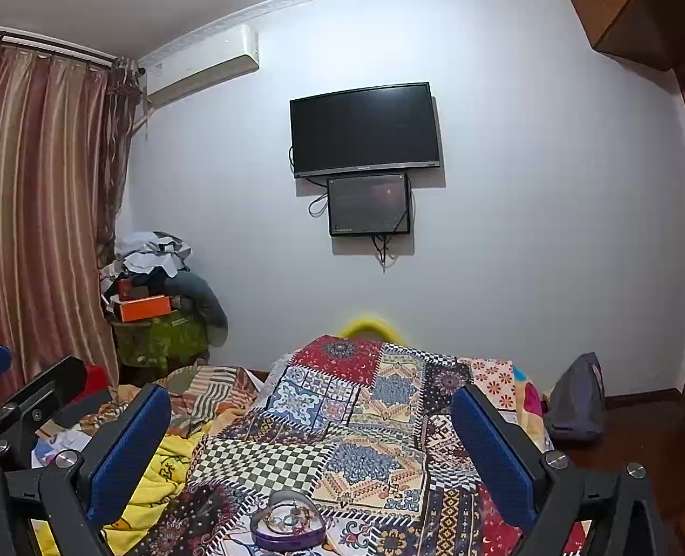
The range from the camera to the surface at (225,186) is 71.8 inches.
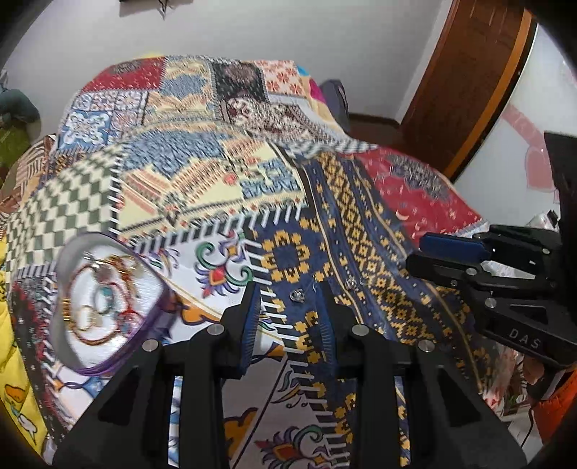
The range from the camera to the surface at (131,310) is 4.1 inches.
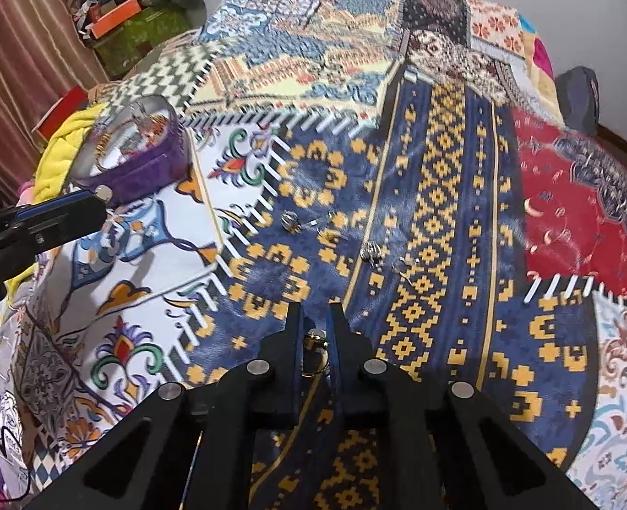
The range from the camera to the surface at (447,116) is 5.9 inches.
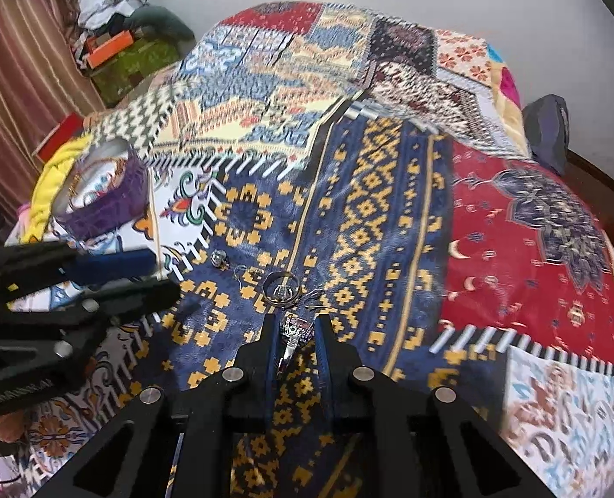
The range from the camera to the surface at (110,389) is 4.4 inches.
